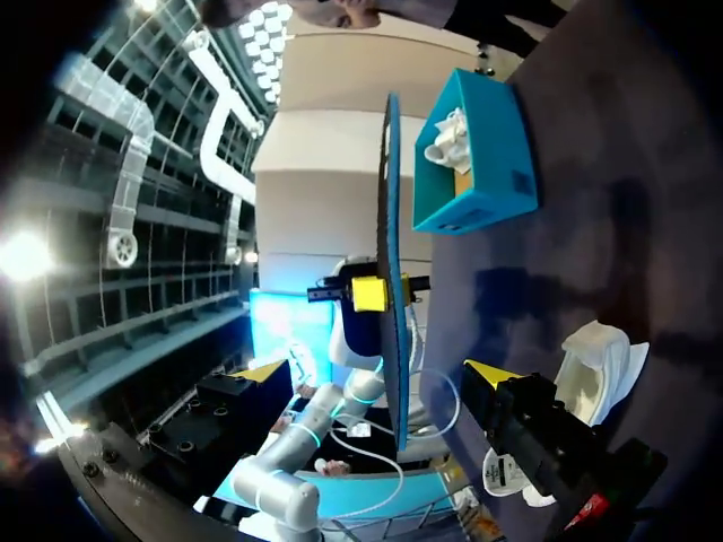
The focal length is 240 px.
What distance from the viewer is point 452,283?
716mm

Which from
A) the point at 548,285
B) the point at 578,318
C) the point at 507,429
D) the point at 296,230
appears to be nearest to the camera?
the point at 507,429

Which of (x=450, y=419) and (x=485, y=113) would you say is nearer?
(x=485, y=113)

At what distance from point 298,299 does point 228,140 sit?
17.363 ft

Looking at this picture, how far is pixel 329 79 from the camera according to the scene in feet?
4.668

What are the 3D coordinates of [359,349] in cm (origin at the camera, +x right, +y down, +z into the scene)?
(-2.1, 8.4, 27.0)

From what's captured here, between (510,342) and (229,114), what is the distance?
20.317 ft

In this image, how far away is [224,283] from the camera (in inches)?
226.70

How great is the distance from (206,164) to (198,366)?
4.451 meters

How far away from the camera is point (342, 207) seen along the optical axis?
170.2cm

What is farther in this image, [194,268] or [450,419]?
[194,268]

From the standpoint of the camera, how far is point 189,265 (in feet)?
13.787

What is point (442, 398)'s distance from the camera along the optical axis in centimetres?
68.9

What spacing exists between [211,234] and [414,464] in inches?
249.85

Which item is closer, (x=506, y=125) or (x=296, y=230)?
(x=506, y=125)

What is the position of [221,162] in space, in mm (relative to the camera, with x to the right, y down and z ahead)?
(-3297, -2461, 3813)

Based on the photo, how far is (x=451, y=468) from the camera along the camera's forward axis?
175.9 centimetres

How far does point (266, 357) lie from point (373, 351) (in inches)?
69.52

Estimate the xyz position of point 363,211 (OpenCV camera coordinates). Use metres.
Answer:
(-0.107, -0.497, 1.735)

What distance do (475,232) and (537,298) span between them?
284 mm

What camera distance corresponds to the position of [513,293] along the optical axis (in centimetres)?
41.4

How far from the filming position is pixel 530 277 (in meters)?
0.365

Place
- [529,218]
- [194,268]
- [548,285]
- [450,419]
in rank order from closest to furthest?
[548,285]
[529,218]
[450,419]
[194,268]
